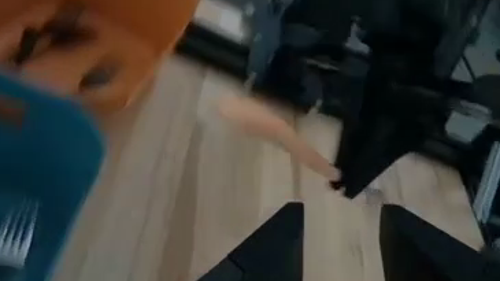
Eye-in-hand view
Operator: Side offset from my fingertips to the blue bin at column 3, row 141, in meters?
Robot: 0.246 m to the left, roughly.
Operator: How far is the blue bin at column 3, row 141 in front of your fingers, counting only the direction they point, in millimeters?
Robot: The blue bin at column 3, row 141: 221 mm.
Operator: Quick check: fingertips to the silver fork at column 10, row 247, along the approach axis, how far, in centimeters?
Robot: I'd say 19.4 cm.
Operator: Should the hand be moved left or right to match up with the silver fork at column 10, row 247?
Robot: Left, I think.
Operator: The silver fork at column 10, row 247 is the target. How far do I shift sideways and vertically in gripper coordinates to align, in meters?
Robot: Move 0.241 m to the left and 0.129 m down.
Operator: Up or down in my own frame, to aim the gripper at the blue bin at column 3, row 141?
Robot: In the tool frame, the vertical direction toward the blue bin at column 3, row 141 is down.
